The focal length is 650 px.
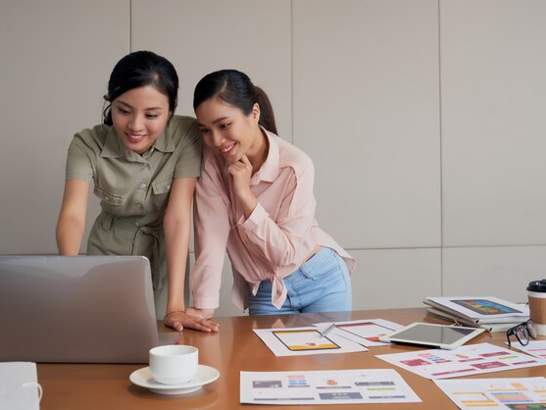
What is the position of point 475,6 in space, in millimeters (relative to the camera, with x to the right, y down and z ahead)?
(1145, -1121, 3634)

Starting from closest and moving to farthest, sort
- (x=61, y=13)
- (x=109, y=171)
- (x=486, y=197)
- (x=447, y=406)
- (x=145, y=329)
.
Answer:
(x=447, y=406), (x=145, y=329), (x=109, y=171), (x=61, y=13), (x=486, y=197)

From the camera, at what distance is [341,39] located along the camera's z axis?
3429 millimetres

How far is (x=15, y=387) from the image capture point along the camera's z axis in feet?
3.34

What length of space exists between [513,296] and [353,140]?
4.32 feet

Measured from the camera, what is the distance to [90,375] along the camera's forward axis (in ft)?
4.26

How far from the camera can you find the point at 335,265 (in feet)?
7.28

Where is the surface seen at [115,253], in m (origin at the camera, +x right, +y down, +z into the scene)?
(-0.54, 0.17, 2.23)

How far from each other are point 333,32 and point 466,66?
2.62 ft

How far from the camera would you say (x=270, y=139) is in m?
2.11

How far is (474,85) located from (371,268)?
1190 millimetres

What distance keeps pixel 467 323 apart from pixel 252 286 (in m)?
0.70

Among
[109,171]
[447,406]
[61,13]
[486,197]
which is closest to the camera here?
[447,406]

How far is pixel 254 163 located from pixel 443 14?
1.99 meters

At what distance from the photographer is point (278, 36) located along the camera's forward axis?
11.0 ft

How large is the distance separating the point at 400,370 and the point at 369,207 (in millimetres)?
2227

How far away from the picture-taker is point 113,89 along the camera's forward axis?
1962 millimetres

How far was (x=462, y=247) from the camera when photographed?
3657mm

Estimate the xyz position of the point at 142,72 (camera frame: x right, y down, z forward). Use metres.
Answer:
(-0.39, -0.39, 1.93)

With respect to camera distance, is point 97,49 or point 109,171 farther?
point 97,49

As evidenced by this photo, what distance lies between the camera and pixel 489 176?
145 inches

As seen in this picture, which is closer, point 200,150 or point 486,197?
point 200,150
